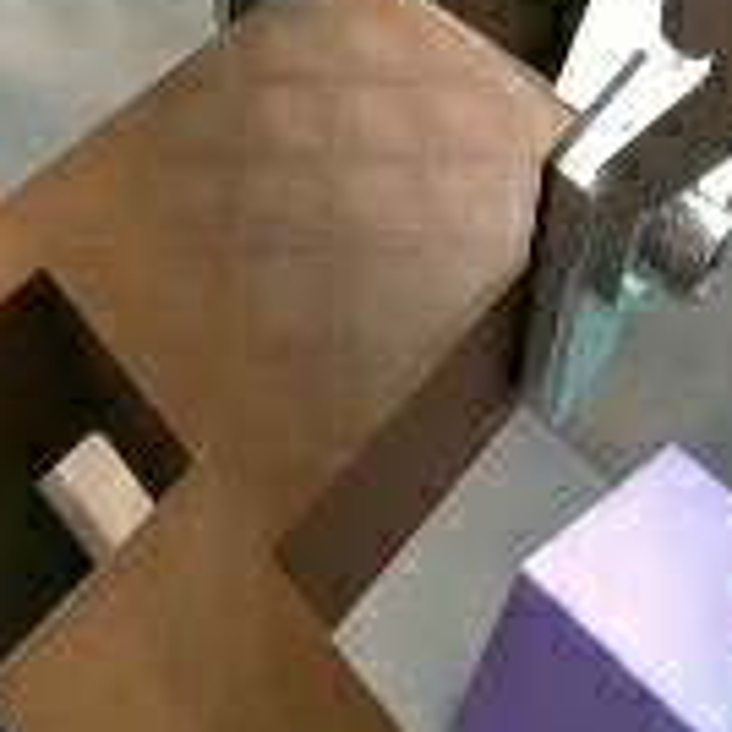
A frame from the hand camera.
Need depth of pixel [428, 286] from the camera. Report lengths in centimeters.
12

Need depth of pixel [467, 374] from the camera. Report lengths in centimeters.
12

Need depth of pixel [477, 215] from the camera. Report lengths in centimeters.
13

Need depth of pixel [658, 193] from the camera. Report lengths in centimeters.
11

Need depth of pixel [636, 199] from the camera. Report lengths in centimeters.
11

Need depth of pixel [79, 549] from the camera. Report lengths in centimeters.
18

